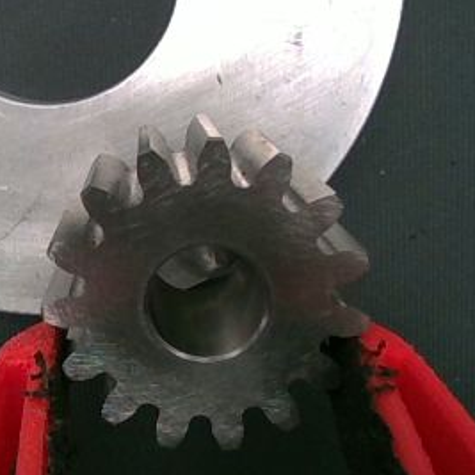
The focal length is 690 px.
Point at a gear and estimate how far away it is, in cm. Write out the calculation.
Pixel: (201, 264)
Edges: (103, 418), (290, 162)
Size in the image = sqrt((290 - 103)**2 + (418 - 162)**2) = 317 px
True size ~ 4.1 cm
Distance = focal length * true size / size in the image = 690 * 4.1 / 317 = 8.9 cm
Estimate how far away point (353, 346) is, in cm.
8.5
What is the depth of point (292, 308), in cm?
8.4
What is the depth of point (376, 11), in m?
0.133
